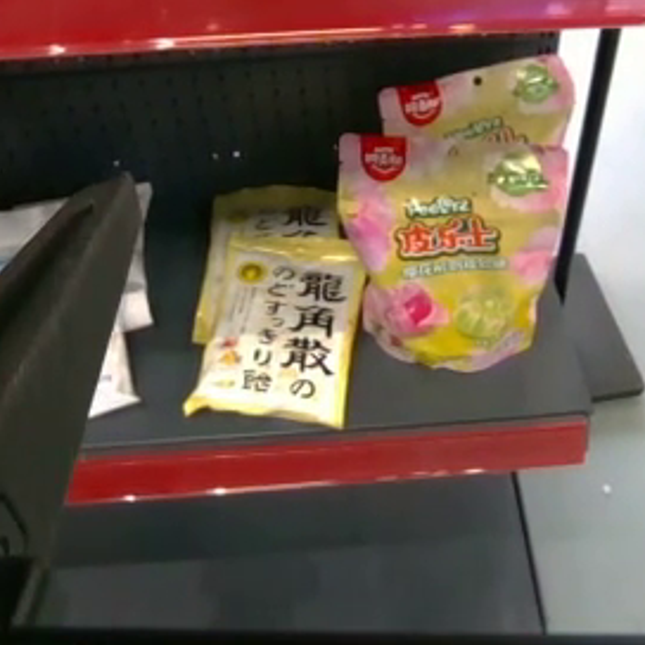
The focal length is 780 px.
I'm trying to tell which is farther from the camera, the flat yellow packet at (283, 309) or the pink-and-green pouch at (461, 228).
A) the flat yellow packet B) the pink-and-green pouch
Answer: A
Could you work out the distance between the flat yellow packet at (283, 309) and the pink-and-green pouch at (461, 228)?
A) 18.6 centimetres B) 5.5 centimetres C) 34.2 centimetres D) 10.1 centimetres
Answer: A
Width of the flat yellow packet at (283, 309) please.
A) 11.7 centimetres B) 6.2 centimetres
Answer: A
